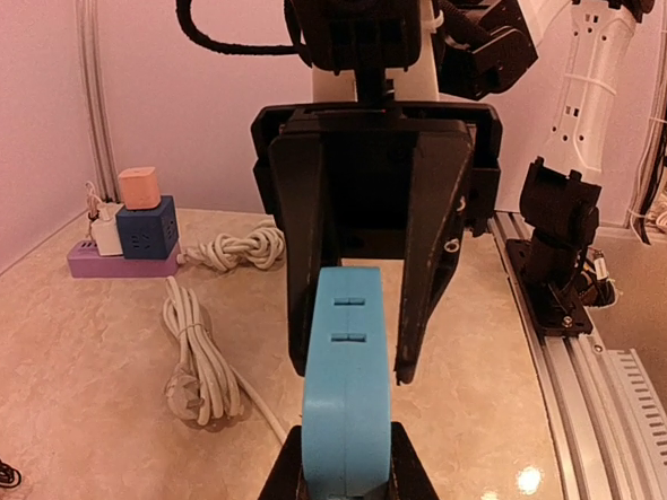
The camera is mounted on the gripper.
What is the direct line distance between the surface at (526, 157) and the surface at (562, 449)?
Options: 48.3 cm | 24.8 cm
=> 48.3 cm
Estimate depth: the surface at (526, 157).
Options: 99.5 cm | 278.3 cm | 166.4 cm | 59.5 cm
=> 59.5 cm
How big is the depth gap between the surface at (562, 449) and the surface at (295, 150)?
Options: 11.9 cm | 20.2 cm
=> 11.9 cm
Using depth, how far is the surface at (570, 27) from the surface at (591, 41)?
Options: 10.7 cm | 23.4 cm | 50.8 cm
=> 23.4 cm
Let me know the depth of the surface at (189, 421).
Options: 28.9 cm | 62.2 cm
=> 28.9 cm
